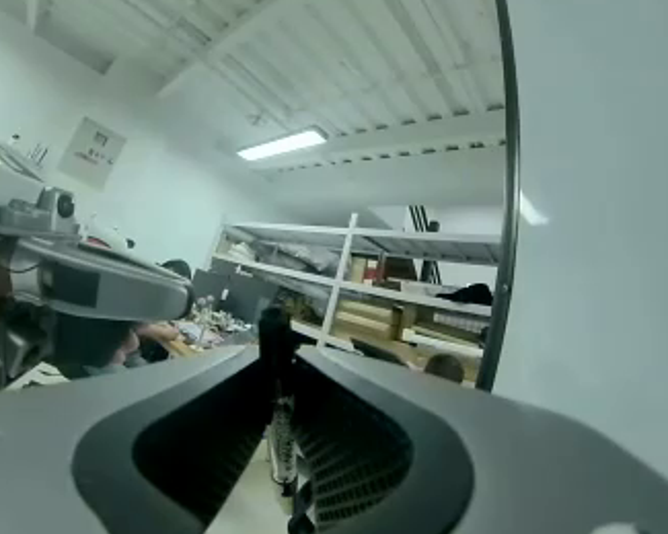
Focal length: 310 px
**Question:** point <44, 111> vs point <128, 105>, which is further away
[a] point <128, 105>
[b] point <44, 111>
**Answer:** a

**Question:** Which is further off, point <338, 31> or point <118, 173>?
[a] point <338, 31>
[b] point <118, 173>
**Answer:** b

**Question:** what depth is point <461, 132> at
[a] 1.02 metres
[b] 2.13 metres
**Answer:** b

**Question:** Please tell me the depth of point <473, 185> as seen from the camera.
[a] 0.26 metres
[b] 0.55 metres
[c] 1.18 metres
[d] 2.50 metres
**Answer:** d

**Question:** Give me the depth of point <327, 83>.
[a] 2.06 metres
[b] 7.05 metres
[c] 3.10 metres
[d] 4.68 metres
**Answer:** a

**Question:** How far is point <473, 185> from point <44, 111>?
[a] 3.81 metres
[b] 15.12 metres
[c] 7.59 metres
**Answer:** a

